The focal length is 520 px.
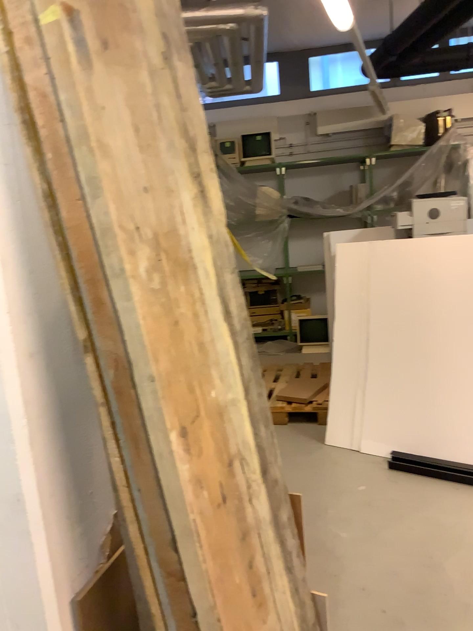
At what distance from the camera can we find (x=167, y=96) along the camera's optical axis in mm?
1253

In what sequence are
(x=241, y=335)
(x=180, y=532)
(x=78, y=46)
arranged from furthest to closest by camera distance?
(x=241, y=335) > (x=180, y=532) > (x=78, y=46)

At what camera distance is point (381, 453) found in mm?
3363

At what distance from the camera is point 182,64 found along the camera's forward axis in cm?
135

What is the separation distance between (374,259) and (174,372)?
8.82ft

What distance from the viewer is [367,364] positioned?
3512 mm

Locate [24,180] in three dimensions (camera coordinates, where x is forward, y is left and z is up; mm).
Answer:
(1128, 454, 277)

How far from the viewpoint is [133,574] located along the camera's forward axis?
4.60ft

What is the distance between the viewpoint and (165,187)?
1.13m

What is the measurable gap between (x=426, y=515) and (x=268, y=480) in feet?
5.38

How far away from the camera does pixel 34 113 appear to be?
97cm

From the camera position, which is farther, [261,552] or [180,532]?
[261,552]

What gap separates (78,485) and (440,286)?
258 cm

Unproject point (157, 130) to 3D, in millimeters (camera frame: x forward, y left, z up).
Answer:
(1109, 165, 377)

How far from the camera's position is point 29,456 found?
1178mm

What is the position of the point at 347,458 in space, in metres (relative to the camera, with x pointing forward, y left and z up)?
(3.36, -0.72, -0.96)

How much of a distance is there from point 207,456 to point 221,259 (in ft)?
1.66

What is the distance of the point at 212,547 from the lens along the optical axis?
1.06 m

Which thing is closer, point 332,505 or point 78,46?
point 78,46

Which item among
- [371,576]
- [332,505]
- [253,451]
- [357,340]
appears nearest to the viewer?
[253,451]

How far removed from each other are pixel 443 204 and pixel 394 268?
1120 mm

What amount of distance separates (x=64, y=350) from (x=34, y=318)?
124mm

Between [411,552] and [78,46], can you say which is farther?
[411,552]
